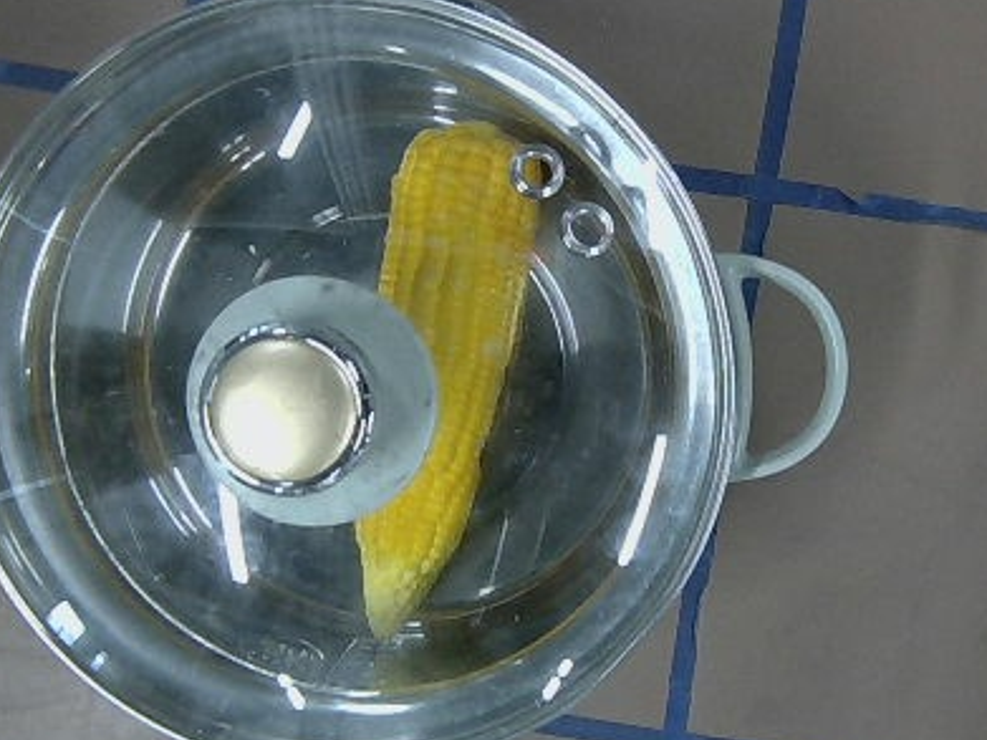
If you swept your gaze across the photo from one side edge to the other, which edge, left or right, should you start from to reach the pot at (203, 395) as early as possible?
=> Left.
Which vertical edge of the frame is the closest one to the pot at (203, 395), right or left?
=> Left.
